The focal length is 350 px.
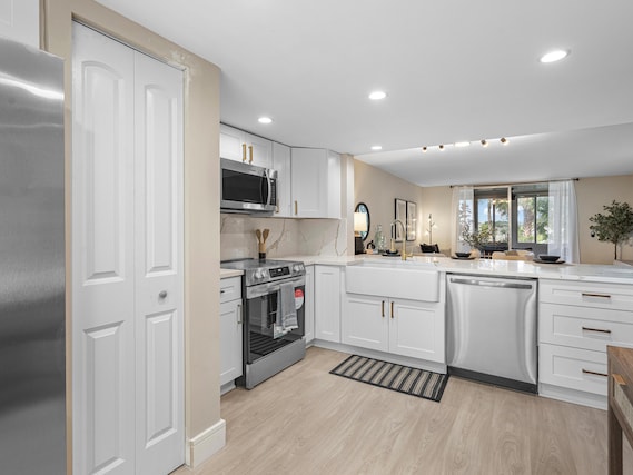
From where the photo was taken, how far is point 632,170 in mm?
6718

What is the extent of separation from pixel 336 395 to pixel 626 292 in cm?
212

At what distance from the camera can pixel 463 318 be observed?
9.86ft

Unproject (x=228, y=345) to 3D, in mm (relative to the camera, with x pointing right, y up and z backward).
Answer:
(-652, -797, -2556)

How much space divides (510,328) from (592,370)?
54 cm

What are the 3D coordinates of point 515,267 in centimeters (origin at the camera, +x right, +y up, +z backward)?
(172, -26, -312)

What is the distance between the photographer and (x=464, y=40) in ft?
5.68

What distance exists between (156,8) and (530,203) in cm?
924

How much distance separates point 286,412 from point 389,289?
4.70ft

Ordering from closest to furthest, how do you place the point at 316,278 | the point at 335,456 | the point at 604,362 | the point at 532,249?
the point at 335,456 < the point at 604,362 < the point at 316,278 < the point at 532,249

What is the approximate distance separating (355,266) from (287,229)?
111 centimetres

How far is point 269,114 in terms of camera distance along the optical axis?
2.75 metres

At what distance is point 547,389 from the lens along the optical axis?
8.90 feet

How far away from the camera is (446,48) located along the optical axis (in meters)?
1.80

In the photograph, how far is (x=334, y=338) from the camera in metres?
3.57

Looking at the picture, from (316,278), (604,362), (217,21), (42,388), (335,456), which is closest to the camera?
(42,388)

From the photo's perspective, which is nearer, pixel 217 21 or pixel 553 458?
pixel 217 21

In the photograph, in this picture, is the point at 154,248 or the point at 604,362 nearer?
the point at 154,248

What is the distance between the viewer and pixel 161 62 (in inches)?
65.0

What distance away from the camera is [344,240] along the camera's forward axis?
14.1 ft

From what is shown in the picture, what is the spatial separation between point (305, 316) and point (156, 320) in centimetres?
198

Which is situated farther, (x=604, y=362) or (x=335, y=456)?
(x=604, y=362)

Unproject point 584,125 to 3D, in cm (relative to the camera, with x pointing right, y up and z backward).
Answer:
(229, 96, -310)
